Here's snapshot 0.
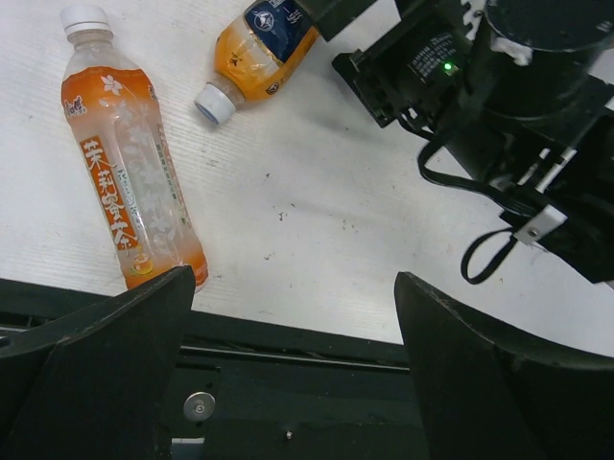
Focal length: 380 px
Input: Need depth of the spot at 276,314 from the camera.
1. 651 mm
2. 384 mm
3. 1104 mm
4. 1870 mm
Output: 2
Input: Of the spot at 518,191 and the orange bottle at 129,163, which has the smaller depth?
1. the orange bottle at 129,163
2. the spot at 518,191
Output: 2
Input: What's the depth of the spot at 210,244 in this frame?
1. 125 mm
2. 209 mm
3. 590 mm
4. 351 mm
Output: 4
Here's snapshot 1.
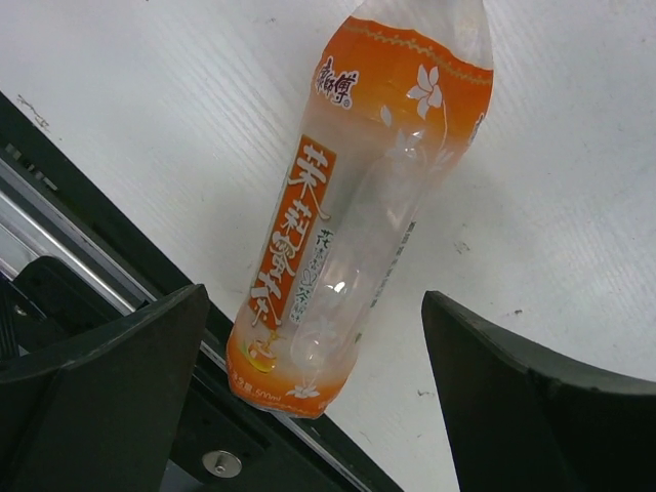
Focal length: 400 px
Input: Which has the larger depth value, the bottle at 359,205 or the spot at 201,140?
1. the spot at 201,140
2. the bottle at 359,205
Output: 1
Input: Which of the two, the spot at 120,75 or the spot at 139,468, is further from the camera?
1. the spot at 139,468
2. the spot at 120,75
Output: 2
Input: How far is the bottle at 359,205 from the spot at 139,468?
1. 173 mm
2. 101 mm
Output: 2
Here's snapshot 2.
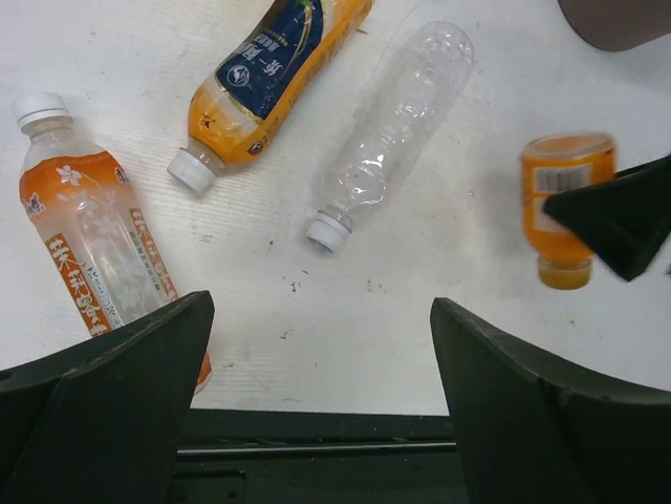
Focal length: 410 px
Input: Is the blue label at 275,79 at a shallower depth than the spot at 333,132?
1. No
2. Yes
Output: 2
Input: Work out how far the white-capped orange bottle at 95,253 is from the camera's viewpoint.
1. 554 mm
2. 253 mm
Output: 2
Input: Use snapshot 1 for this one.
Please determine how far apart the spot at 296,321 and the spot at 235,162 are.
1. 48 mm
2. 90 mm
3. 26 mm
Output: 2
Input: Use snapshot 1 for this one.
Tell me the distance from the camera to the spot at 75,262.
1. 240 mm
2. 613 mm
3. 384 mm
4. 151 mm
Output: 1
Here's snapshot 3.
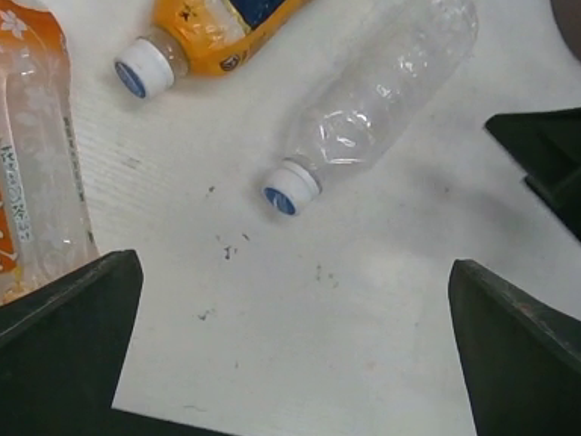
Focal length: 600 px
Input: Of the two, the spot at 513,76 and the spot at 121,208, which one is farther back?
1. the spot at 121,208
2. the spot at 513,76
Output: 2
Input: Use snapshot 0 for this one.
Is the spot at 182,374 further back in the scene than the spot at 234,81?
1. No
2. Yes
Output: 2
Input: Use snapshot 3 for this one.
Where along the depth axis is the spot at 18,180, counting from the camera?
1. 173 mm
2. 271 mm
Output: 2
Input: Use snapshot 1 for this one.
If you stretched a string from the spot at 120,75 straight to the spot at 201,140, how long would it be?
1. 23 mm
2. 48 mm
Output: 2
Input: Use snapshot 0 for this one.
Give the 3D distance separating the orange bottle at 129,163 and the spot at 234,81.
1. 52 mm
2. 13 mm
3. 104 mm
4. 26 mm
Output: 3
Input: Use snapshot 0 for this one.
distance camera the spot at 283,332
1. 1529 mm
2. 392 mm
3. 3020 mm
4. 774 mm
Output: 2
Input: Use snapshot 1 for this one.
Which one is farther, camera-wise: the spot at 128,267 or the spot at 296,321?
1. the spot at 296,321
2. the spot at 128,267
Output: 2
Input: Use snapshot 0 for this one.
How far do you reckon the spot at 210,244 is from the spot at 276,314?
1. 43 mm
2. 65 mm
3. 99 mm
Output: 3
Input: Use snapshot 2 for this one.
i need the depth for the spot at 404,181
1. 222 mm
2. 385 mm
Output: 2
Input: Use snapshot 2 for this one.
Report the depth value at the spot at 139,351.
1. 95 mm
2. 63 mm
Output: 1
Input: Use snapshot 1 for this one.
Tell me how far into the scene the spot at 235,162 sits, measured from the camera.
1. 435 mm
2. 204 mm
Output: 2
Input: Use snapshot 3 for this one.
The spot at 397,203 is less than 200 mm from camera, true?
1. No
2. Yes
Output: 1
